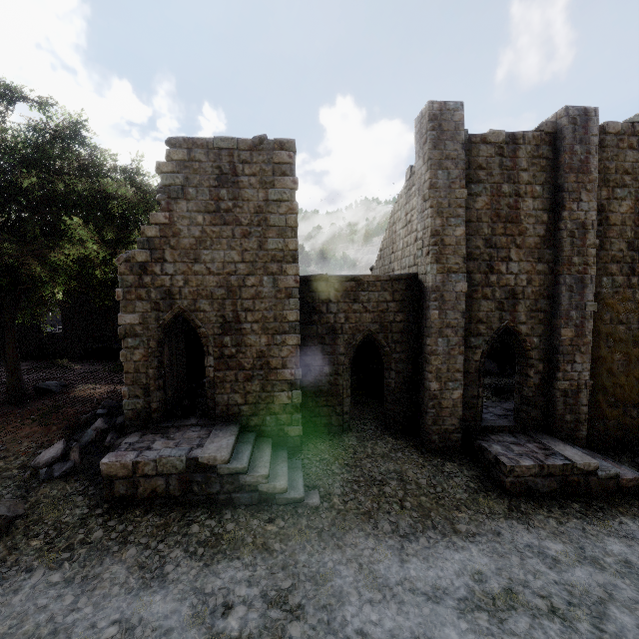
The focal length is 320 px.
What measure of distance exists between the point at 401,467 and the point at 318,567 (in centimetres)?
463

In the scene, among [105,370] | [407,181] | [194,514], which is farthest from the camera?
[105,370]

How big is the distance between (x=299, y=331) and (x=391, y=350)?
4.06m

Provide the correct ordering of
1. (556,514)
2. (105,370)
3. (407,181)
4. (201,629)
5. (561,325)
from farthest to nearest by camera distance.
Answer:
(105,370), (407,181), (561,325), (556,514), (201,629)

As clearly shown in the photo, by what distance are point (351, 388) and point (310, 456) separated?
17.6 ft

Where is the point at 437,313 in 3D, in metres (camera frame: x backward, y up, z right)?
(-11.58, 0.24, 4.29)

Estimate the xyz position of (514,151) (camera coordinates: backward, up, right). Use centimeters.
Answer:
(-1183, 623, 723)

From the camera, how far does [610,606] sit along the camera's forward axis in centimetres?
718

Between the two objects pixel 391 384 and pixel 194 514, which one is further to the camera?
pixel 391 384

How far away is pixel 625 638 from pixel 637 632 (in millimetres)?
382

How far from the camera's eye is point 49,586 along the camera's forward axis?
677 cm

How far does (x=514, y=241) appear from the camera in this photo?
1205 centimetres

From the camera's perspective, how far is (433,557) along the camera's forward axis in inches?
319

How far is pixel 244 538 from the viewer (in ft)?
26.8

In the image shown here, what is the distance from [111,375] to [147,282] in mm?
10582

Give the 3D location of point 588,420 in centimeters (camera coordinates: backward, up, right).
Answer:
(-1267, -402, 1067)

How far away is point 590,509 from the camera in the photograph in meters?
9.85

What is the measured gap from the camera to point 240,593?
6.90 meters

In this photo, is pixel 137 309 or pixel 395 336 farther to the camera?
pixel 395 336

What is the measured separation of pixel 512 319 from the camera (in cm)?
1227

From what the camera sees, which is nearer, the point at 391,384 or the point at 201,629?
the point at 201,629

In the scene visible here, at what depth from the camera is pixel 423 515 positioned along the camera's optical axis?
30.6 ft

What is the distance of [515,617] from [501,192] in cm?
1251
